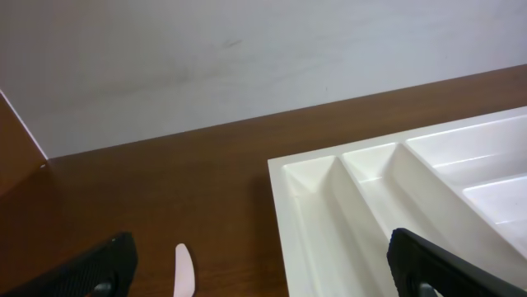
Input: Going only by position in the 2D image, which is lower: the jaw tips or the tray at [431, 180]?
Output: The jaw tips
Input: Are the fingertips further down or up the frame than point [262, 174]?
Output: Down
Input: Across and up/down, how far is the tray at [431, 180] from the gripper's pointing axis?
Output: Right: 7.0 inches, down: 3.2 inches
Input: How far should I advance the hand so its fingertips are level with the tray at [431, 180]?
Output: 6.7 inches
